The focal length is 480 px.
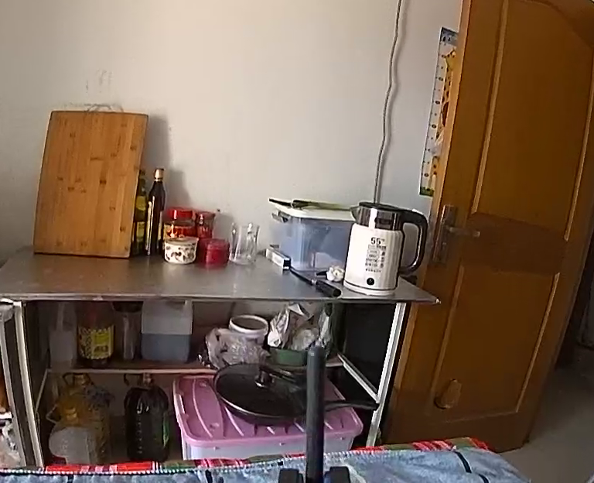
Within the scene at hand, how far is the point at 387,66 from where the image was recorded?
5.392ft

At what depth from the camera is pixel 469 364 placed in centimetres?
159.0

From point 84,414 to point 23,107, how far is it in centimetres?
98.2

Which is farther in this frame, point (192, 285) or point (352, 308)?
point (352, 308)

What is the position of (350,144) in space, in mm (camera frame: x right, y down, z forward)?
(184, -347, 1654)

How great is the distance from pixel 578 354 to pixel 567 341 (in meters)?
0.216

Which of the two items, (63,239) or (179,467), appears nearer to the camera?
(179,467)

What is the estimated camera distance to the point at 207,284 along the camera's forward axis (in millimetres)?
1209

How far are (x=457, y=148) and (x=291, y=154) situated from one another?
0.538m

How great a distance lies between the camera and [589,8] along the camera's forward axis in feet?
4.762

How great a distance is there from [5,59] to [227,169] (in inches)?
32.88

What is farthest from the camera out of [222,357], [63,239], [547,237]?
[547,237]

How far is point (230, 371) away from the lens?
1.378 meters

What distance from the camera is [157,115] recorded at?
1.427 meters

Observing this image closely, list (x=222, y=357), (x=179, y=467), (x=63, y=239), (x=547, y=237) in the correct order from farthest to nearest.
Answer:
1. (x=547, y=237)
2. (x=222, y=357)
3. (x=63, y=239)
4. (x=179, y=467)

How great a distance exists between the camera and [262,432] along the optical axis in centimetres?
122.9

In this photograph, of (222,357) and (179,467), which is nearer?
(179,467)

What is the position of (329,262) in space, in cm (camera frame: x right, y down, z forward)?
(9.6, 6.1, 143.3)

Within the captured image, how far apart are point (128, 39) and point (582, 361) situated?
346.4cm

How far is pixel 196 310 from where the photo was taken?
1.515 metres

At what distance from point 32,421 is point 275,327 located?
0.813 m

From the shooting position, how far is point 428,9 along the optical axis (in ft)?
5.404

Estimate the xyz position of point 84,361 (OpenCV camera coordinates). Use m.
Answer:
(-0.655, 0.337, 1.327)
